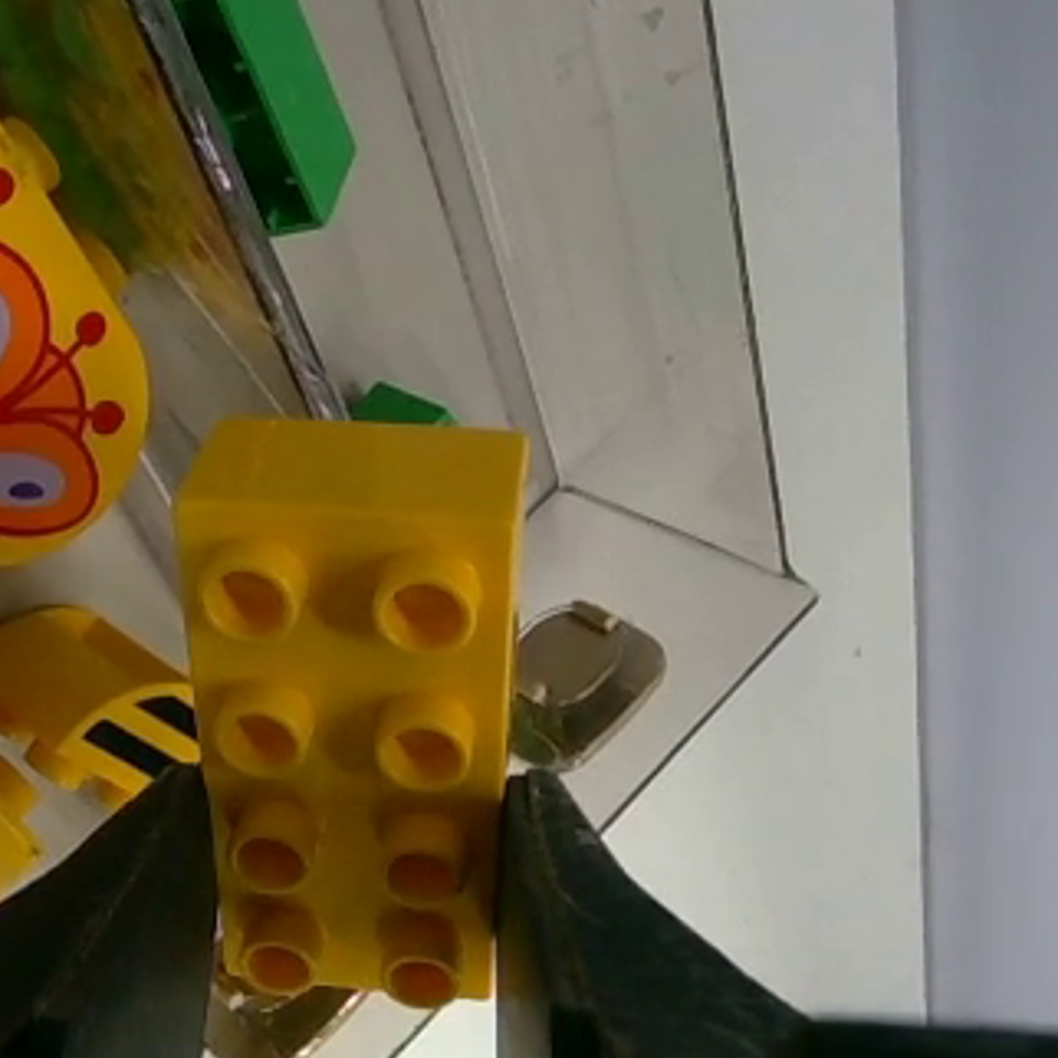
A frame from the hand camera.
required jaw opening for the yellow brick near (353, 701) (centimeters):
3.1
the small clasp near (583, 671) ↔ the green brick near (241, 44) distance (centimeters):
13.8
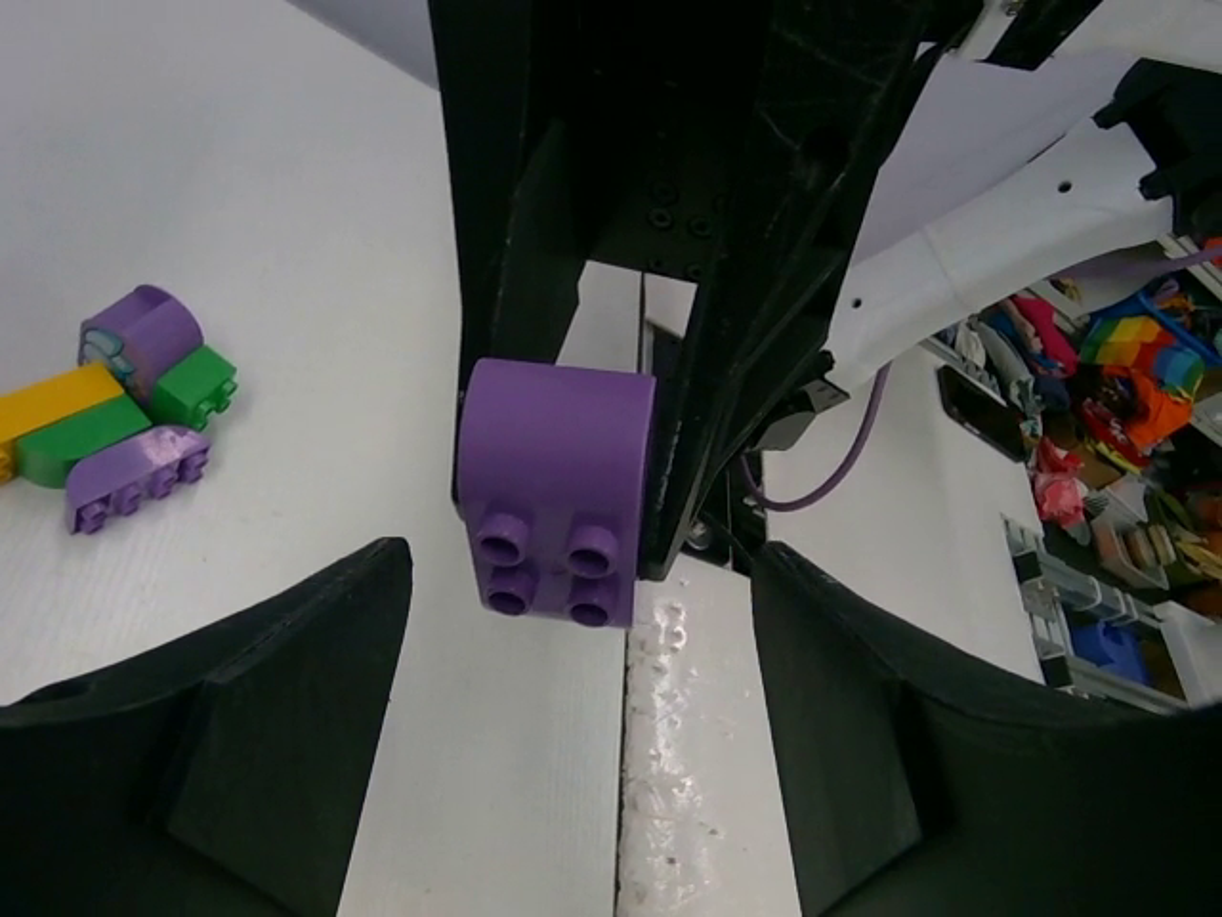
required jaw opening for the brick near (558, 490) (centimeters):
3.3
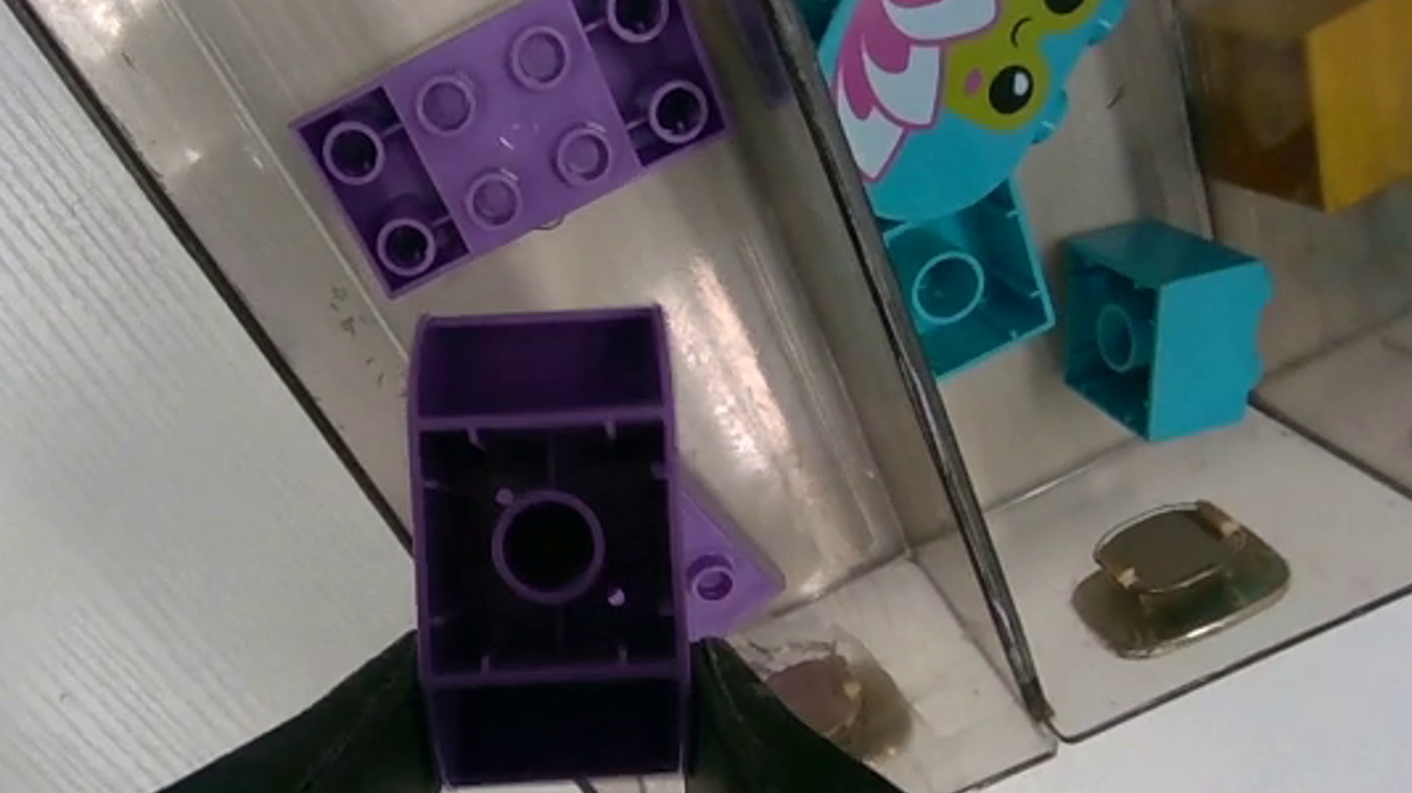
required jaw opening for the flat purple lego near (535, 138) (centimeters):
3.1
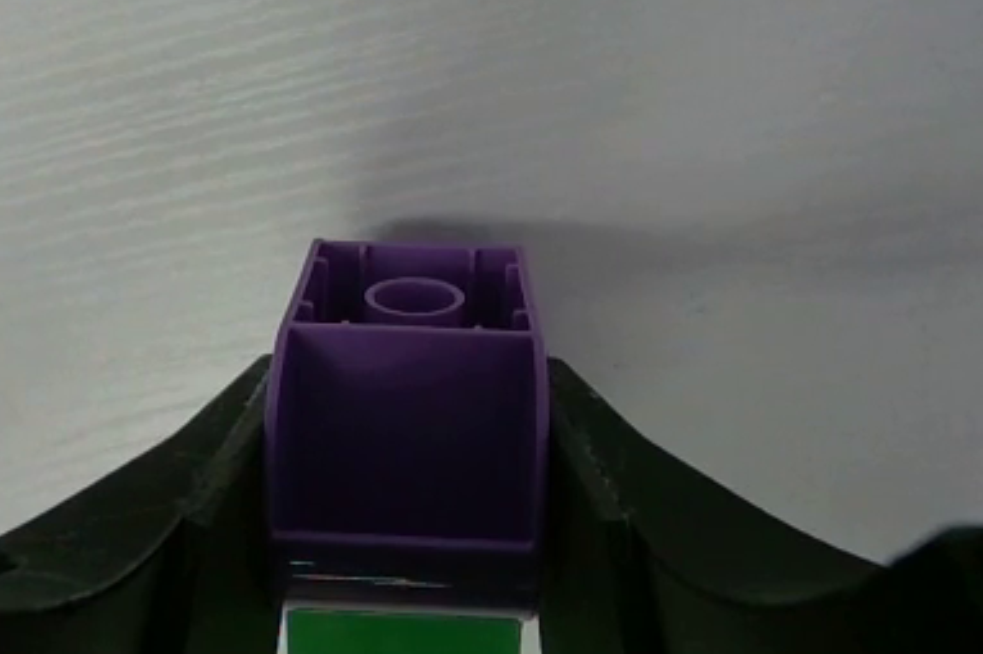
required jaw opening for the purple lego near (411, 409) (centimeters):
3.2
